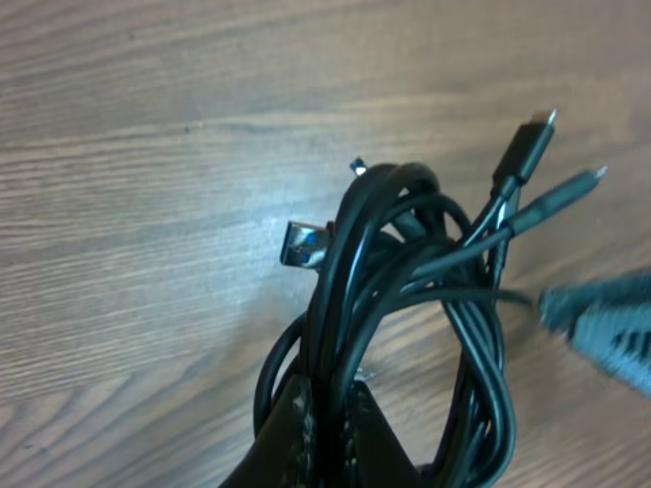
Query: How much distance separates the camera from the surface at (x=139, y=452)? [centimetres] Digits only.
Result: 27.2
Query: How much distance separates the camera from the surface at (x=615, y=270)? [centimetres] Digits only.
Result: 37.8
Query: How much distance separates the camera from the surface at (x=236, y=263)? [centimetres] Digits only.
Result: 30.9
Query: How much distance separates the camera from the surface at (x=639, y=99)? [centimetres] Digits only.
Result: 42.7
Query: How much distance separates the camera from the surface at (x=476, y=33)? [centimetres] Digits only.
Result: 39.9
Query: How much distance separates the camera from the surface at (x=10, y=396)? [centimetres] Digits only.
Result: 26.4
